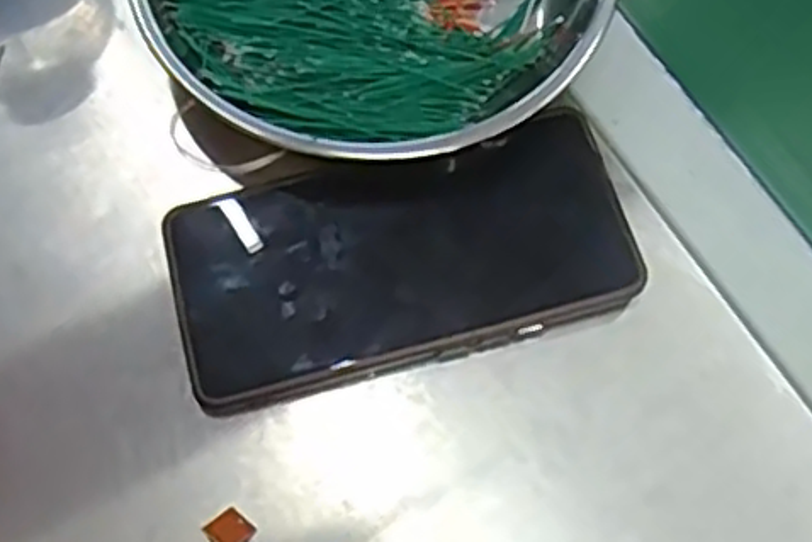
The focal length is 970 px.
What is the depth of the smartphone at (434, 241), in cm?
35.5
